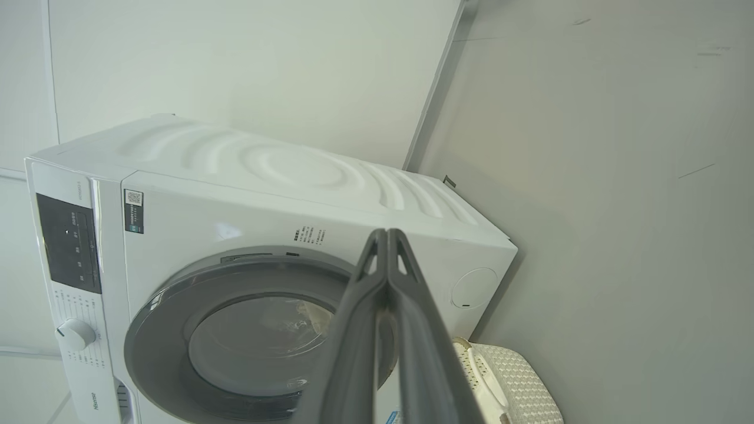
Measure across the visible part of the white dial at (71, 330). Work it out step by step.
Physical size ≈ 6.0 cm
Opposite edges: (63, 321), (85, 348)
Size in pixels = √((85 − 63)² + (348 − 321)²) = 35 px
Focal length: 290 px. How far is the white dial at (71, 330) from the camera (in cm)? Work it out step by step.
Distance = focal length × physical size ÷ size in pixels = 290 × 6.0 ÷ 35 = 49.7 cm
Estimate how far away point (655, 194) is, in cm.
38.5
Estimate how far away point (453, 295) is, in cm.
57.7
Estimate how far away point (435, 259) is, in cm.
53.0
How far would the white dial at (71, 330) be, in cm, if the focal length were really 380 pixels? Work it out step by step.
Distance = focal length × physical size ÷ size in pixels = 380 × 6.0 ÷ 35 = 65.1 cm
